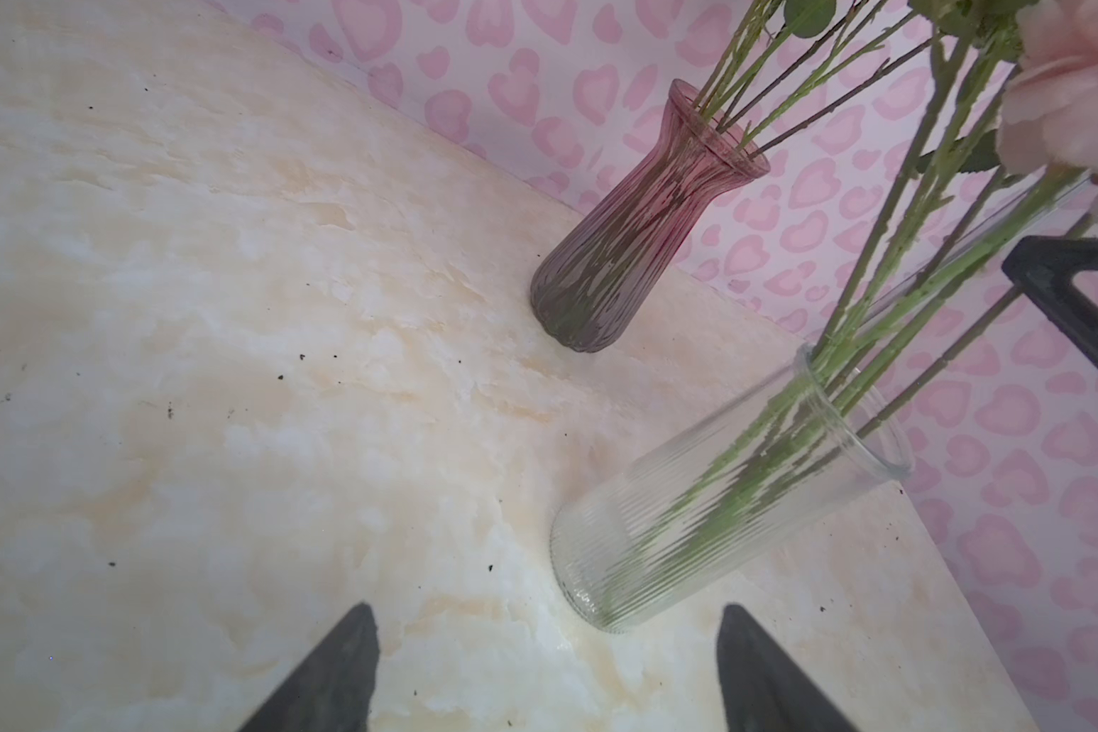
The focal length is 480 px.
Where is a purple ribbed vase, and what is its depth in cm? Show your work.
Pixel: (639, 229)
Edges: (545, 330), (719, 129)
Apparent size = sqrt((719 - 545)**2 + (330 - 129)**2) = 266 px
Actual size ~ 21.1 cm
Distance from the camera = focal length * actual size / apparent size = 480 * 21.1 / 266 = 38.1 cm
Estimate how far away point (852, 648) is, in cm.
43.6
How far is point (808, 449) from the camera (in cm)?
20.4
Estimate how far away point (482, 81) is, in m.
0.57
